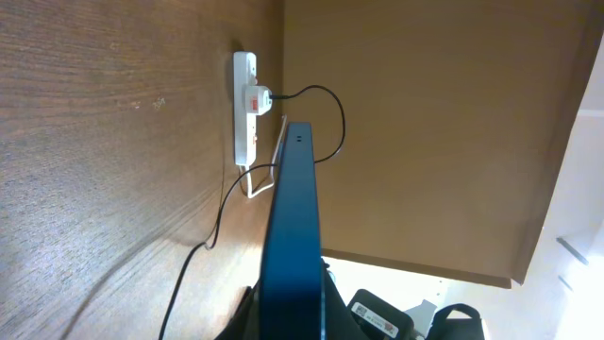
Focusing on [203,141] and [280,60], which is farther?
[280,60]

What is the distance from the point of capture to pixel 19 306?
20.3cm

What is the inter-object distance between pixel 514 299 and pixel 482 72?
2.579 m

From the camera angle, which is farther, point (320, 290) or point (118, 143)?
point (118, 143)

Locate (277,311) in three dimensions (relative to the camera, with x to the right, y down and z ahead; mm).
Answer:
(-5, 29, 63)

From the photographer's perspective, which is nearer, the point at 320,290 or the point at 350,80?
the point at 320,290

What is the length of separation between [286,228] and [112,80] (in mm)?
261

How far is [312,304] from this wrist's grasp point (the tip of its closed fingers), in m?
0.032

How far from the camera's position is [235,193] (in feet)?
1.960

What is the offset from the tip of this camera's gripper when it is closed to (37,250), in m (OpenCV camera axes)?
(-0.183, 0.022, 0.115)

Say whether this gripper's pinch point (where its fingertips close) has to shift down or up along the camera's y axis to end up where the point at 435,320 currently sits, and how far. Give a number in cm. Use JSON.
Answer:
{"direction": "down", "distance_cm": 10.3}

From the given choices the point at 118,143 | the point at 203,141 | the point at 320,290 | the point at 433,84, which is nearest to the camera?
the point at 320,290

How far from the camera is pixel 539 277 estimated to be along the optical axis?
8.093ft

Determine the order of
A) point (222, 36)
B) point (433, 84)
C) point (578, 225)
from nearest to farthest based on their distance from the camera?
1. point (222, 36)
2. point (433, 84)
3. point (578, 225)

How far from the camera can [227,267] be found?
1.948 feet

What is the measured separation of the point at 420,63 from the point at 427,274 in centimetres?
66.6

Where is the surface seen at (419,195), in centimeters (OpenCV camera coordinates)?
(35.7, 7.4, 93.5)

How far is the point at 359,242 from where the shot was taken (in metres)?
1.025

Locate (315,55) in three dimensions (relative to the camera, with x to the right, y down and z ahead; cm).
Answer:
(3.7, -32.8, 87.1)

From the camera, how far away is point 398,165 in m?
0.918

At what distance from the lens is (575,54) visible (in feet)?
2.478

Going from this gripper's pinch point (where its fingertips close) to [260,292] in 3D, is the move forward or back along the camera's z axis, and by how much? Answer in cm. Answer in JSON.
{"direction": "back", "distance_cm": 2.9}

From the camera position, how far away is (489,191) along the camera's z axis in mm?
893

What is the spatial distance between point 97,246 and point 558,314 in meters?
3.403

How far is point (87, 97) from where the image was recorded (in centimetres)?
24.0

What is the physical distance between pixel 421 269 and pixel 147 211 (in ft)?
3.036
